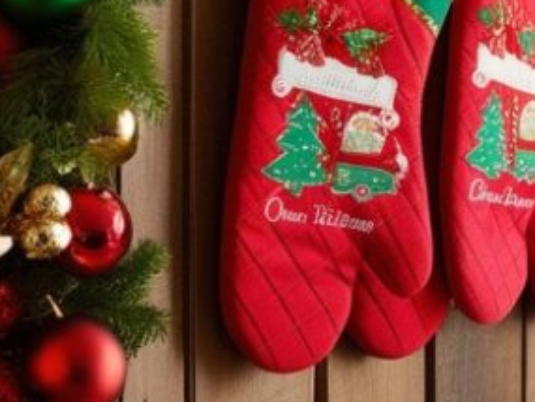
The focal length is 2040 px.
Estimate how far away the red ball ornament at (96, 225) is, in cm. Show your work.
Edges: (96, 187), (96, 275)
Actual size ≈ 6.3 cm
Size in the image = 275 − 187 = 88 px
Depth = focal length × actual size ÷ size in the image = 2040 × 6.3 ÷ 88 = 146.0 cm
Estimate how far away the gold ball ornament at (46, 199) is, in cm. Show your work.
Edges: (23, 201), (71, 201)
Actual size ≈ 3.4 cm
Size in the image = 71 − 23 = 48 px
Depth = focal length × actual size ÷ size in the image = 2040 × 3.4 ÷ 48 = 144.5 cm
